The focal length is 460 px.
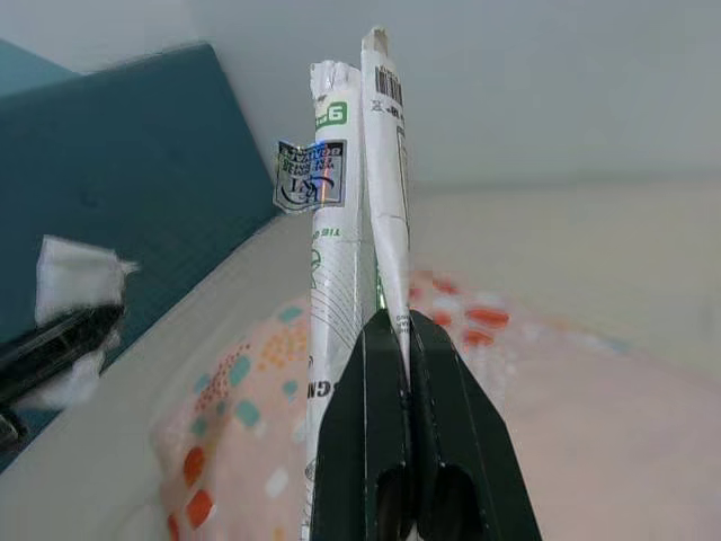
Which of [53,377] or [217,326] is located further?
[217,326]

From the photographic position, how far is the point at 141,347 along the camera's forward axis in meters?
0.916

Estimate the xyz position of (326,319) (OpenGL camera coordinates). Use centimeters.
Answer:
(-0.8, -1.4, -11.6)

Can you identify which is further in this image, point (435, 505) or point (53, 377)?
point (53, 377)

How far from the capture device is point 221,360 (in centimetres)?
48.0

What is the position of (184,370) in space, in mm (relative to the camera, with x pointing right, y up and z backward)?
(-303, -186, -800)

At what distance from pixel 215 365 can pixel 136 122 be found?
659 mm

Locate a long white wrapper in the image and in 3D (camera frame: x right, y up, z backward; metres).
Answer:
(355, 214), at (0.000, 0.014, -0.132)

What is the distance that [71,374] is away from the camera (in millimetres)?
279

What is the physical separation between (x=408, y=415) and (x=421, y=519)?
1.6cm

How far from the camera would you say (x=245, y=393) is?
41.3 centimetres

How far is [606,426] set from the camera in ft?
0.862

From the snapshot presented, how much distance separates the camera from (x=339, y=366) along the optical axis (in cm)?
10.9

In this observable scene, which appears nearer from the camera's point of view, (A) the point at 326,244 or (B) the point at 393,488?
(B) the point at 393,488

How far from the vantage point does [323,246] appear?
12.8cm

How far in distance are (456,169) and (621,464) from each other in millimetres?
738

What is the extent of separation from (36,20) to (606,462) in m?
1.129

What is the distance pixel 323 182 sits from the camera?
5.39 inches
